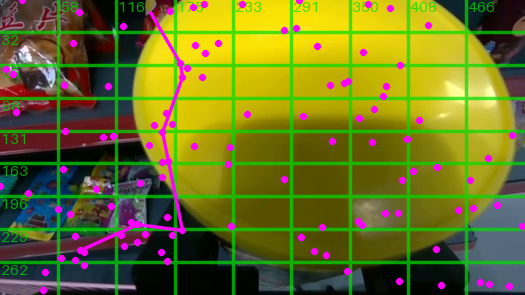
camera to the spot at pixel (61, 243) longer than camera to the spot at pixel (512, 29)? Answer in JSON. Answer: {"value": true}
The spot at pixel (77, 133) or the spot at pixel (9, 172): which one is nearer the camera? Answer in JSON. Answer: {"value": "spot at pixel (77, 133)"}
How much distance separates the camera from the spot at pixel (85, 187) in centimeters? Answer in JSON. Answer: {"value_cm": 74.3}
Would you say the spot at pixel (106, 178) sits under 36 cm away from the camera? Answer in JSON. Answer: {"value": false}
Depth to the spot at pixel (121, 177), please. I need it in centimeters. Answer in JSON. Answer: {"value_cm": 76.6}
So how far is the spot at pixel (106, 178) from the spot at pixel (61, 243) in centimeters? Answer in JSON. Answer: {"value_cm": 18.9}
